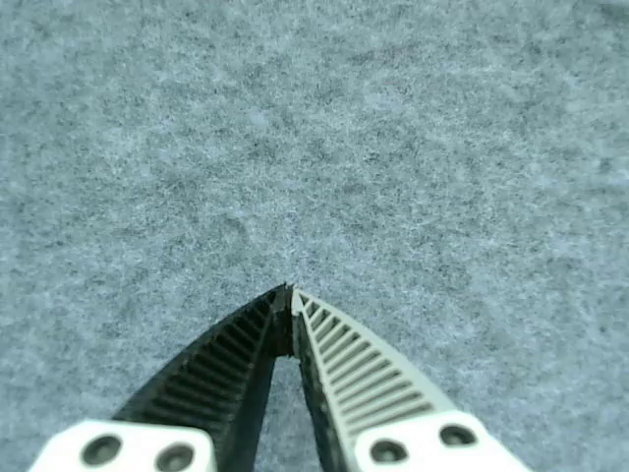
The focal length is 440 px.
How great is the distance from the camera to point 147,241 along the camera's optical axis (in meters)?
0.136

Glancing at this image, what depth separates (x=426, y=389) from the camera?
0.085 metres

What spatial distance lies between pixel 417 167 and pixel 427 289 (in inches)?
1.49

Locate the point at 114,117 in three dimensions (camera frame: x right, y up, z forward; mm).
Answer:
(-62, 37, 139)

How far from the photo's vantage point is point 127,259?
0.135 m

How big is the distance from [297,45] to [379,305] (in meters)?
0.085

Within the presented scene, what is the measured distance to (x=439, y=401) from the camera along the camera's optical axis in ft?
0.267

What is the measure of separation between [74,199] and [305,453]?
104 mm

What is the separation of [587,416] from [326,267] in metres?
0.089

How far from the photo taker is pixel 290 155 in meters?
0.138

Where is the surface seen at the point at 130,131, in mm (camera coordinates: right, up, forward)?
(-57, 33, 139)

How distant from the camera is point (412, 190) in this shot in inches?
5.42

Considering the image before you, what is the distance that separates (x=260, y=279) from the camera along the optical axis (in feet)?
0.442

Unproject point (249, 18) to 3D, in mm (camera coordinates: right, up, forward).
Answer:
(-21, 69, 142)

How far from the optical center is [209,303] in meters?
0.134

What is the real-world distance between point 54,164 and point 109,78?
0.032 meters

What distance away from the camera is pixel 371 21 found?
142mm

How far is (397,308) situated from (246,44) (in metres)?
0.095
